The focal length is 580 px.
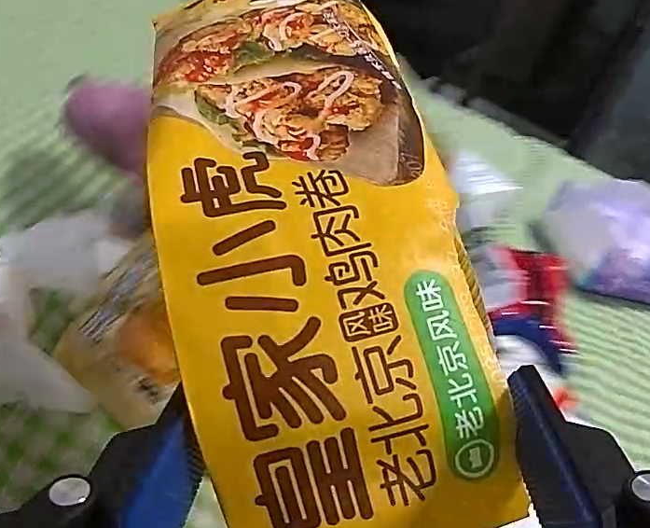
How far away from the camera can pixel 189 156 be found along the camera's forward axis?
0.407 feet

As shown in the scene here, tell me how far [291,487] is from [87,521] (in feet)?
0.133

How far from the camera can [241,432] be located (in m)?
0.102

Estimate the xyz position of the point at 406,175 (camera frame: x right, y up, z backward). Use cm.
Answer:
(1.8, 1.9, -12.5)

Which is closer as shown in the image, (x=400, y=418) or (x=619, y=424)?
(x=400, y=418)

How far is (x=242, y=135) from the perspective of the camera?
127 mm

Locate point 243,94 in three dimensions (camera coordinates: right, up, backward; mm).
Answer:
(-20, 40, -134)

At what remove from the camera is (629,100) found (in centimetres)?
194.0

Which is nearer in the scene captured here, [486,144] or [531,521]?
[531,521]

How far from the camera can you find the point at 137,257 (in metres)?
0.236

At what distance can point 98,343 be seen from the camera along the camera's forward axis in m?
0.214

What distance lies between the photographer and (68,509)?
0.237ft

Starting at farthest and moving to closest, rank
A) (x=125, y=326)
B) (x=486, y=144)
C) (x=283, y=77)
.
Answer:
(x=486, y=144) > (x=125, y=326) > (x=283, y=77)

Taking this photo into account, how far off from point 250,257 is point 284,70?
53 millimetres

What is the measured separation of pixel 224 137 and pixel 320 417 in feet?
0.213

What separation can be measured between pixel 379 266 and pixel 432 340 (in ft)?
0.060

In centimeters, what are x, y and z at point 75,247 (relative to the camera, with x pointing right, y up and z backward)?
(-11.1, 0.6, -23.9)

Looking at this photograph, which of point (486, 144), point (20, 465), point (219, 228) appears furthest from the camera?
point (486, 144)

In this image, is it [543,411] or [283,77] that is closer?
[543,411]

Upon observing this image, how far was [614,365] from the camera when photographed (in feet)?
1.188

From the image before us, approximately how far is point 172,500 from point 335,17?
12.7 centimetres

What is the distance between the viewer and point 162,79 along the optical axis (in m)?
0.140

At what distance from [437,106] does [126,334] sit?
1.914ft
